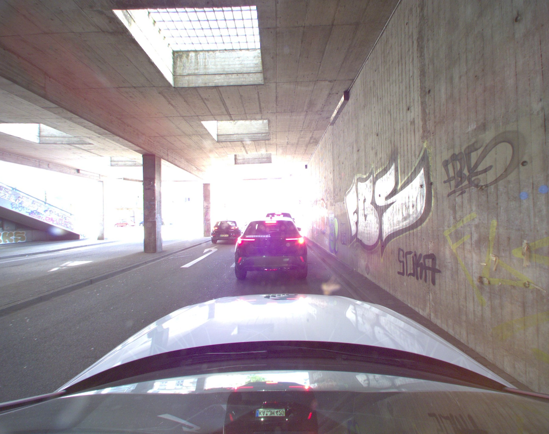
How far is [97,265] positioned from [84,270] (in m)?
0.62

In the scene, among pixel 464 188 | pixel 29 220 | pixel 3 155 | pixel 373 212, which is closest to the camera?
pixel 464 188

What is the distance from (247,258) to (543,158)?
4.38m

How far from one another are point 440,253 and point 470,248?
0.43 meters

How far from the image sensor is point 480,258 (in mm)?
2075

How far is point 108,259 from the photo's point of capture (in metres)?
7.37

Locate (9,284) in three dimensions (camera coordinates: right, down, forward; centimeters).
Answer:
(-591, 150, 451)

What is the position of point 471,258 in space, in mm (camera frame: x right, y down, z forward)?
(2050, 446, 2178)

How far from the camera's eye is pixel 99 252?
391 inches

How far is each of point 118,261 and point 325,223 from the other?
25.1 feet

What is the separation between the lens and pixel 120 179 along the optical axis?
16.8 metres

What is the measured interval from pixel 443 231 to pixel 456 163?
81 centimetres

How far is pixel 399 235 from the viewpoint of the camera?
346 centimetres

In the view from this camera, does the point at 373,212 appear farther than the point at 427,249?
Yes

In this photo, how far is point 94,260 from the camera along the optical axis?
24.9 feet

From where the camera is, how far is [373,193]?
434cm

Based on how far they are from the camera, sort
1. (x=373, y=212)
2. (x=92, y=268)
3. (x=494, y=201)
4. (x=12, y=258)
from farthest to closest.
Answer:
(x=12, y=258), (x=92, y=268), (x=373, y=212), (x=494, y=201)

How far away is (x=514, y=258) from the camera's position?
1.76 metres

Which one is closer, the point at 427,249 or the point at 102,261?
the point at 427,249

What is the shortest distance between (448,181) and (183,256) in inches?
329

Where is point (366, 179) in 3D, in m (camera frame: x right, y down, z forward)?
(2.01, -0.81, 4.70)

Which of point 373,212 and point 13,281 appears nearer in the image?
point 373,212

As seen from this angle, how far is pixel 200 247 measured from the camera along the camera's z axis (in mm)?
10549
